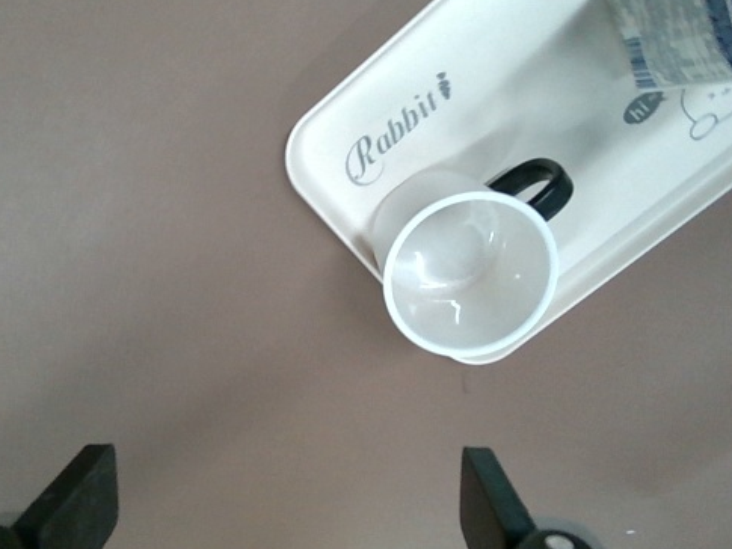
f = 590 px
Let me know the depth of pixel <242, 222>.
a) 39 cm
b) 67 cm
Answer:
a
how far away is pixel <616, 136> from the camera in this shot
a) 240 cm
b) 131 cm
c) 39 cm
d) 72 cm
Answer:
c
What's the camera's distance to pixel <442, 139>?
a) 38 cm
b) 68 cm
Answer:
a
